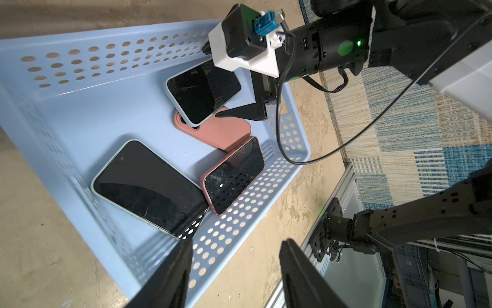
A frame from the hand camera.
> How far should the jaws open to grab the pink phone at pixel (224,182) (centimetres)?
6.7 centimeters
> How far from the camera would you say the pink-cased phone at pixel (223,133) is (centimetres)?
30.1 centimeters
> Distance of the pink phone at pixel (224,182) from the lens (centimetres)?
28.2 centimeters
